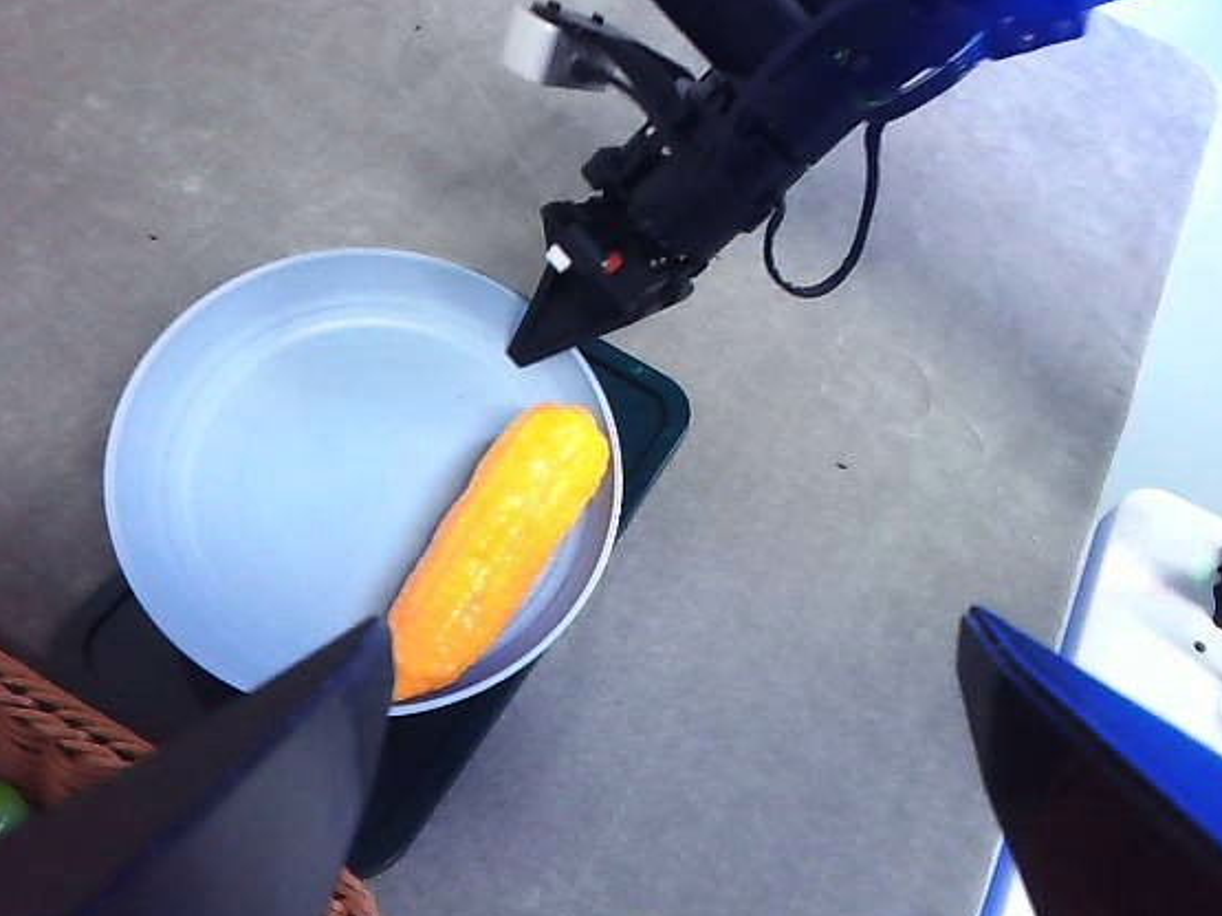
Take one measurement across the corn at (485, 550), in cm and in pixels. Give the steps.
True size: about 4.8 cm
Edges: (441, 521), (534, 583)
Size in the image = sqrt((534 - 441)^2 + (583 - 521)^2) = 112 px
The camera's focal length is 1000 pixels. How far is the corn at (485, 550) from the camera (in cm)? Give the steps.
Distance from the camera = focal length * true size / size in the image = 1000 * 4.8 / 112 = 42.9 cm
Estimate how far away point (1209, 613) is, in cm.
50.9
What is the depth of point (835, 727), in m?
0.443
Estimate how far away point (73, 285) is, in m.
0.502
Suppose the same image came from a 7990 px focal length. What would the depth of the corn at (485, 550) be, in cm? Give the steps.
Distance from the camera = focal length * true size / size in the image = 7990 * 4.8 / 112 = 342.4 cm
